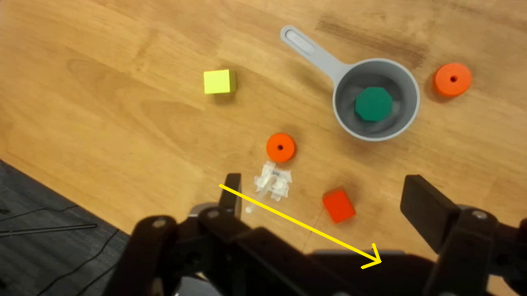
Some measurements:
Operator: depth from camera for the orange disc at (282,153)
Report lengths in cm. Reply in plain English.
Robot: The camera is 37.5 cm from the orange disc at (282,153).
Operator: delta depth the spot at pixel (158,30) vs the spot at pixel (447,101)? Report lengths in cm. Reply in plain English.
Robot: 7.4 cm, approximately.
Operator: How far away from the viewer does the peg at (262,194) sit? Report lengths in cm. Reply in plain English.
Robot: 34.3 cm or so.
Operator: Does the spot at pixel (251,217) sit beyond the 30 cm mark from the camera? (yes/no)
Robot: yes
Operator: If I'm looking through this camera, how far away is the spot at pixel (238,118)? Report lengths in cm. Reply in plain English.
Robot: Approximately 40.6 cm.
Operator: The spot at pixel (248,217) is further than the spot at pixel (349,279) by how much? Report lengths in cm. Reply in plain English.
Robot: 32.5 cm behind.
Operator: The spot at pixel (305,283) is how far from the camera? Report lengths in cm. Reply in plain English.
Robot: The spot at pixel (305,283) sits about 7.3 cm away.
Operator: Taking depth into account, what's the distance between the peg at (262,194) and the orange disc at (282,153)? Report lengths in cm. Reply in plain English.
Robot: Roughly 6.2 cm.
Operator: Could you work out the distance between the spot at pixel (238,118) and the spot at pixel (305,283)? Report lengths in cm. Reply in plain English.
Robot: Estimated: 34.5 cm.
